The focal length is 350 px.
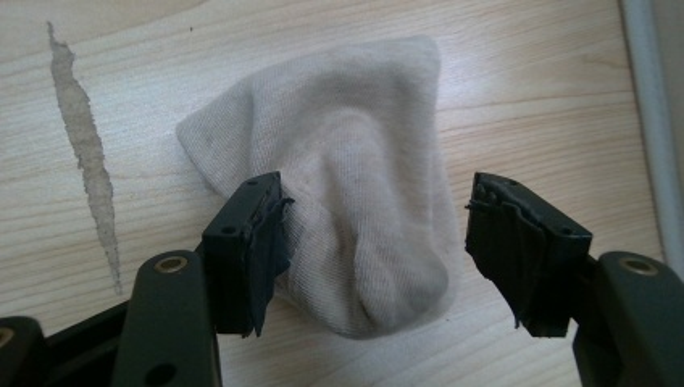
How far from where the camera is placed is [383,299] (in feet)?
0.333

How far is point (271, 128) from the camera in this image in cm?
9.6

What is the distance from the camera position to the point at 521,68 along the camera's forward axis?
149mm

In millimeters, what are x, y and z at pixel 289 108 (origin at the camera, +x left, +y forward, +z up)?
(14, 96, 23)

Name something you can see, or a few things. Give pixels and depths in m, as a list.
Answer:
- cream-coloured sock (347, 210): 0.097 m
- rough scratch (79, 137): 0.117 m

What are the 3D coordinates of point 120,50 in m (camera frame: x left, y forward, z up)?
(0.076, 0.119, 0.049)

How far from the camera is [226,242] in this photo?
0.225 ft

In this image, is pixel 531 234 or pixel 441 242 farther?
pixel 441 242

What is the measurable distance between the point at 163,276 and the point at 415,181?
7.2 cm

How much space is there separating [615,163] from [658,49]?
5.2 cm

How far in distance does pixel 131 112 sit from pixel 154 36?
2.8 centimetres

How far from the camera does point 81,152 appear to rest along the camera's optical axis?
117mm

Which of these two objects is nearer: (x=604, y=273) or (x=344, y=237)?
(x=604, y=273)

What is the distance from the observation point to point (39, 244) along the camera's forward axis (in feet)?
0.378

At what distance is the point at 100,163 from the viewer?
11.8 centimetres

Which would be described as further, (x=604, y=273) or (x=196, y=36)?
(x=196, y=36)

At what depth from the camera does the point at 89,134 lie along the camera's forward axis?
117 millimetres

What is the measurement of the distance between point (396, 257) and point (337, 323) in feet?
0.080
